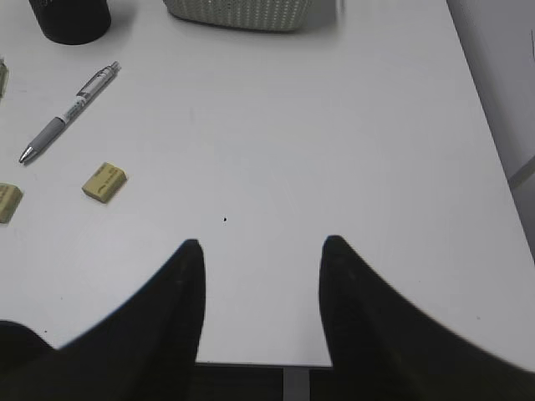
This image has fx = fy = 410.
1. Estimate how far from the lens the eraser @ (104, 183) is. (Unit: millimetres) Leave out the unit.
351
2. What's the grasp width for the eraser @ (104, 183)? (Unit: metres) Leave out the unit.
0.033
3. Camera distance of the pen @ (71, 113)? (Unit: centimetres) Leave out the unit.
39.0
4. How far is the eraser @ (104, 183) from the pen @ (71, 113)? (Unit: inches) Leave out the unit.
3.5
